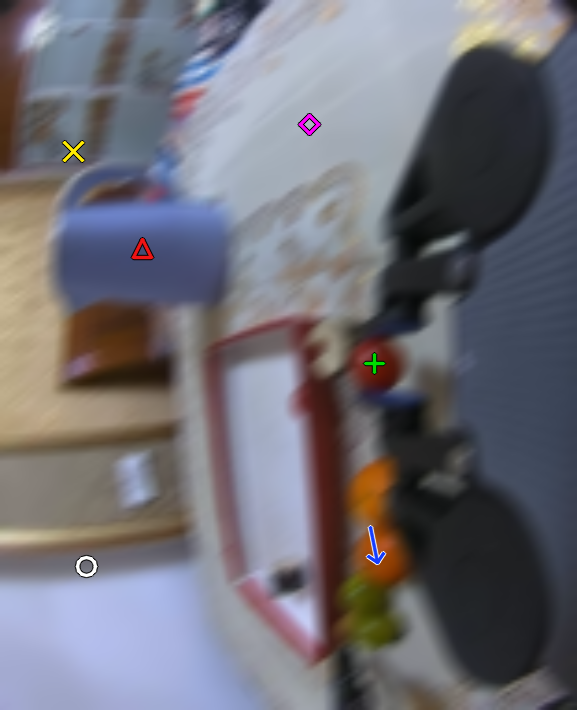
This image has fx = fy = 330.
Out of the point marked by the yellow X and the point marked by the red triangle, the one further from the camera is the point marked by the yellow X.
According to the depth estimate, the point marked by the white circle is 31.1 in from the camera.
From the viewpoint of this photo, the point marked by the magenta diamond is 9.5 in away.
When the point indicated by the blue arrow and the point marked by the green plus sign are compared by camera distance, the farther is the point indicated by the blue arrow.
